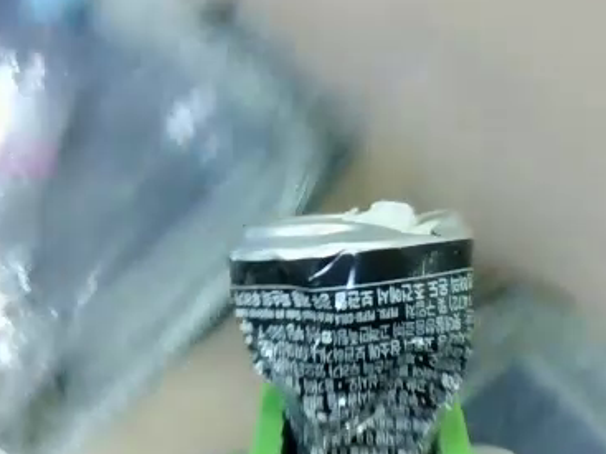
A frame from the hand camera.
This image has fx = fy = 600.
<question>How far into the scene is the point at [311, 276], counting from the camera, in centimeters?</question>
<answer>11.2 centimeters</answer>
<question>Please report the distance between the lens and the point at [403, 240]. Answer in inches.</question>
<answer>4.4 inches</answer>
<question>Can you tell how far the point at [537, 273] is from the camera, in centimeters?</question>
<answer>28.5 centimeters</answer>
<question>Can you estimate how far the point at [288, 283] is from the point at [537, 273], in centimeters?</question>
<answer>21.0 centimeters</answer>
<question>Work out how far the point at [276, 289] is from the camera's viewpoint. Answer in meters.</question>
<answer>0.115 meters</answer>
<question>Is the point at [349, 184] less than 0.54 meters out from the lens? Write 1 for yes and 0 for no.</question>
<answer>1</answer>
